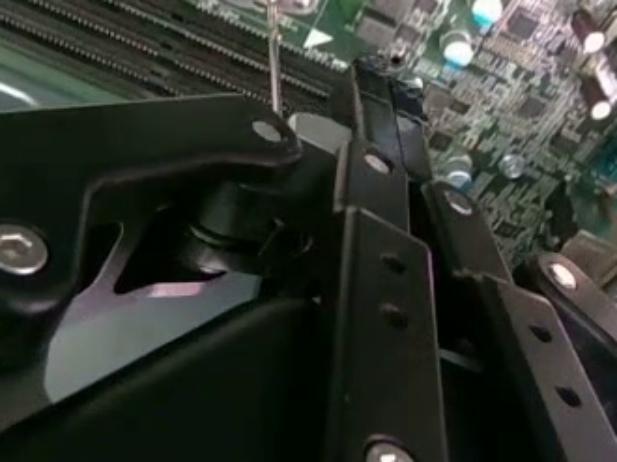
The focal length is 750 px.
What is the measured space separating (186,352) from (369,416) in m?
0.020

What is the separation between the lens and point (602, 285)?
0.221 m

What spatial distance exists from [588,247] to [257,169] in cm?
14.4

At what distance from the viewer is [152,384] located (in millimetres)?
71

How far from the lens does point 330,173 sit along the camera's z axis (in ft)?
0.391

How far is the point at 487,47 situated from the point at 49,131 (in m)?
0.149

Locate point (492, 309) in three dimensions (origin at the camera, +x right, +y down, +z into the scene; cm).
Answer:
(2.3, 1.0, 9.5)

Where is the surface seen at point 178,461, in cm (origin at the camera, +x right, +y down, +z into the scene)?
(-1.1, 1.9, 6.5)

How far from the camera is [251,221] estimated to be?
0.109 metres

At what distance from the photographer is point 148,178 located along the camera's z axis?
92 mm

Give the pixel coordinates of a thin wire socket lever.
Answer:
[275,42]

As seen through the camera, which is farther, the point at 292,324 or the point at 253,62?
the point at 253,62

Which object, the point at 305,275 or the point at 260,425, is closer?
the point at 260,425

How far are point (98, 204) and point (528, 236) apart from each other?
191mm

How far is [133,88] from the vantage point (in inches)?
8.85

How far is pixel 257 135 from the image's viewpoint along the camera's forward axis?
10.9 centimetres

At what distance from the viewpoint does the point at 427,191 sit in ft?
0.403

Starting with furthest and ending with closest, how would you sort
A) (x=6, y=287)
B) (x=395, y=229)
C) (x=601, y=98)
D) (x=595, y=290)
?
(x=601, y=98)
(x=595, y=290)
(x=395, y=229)
(x=6, y=287)
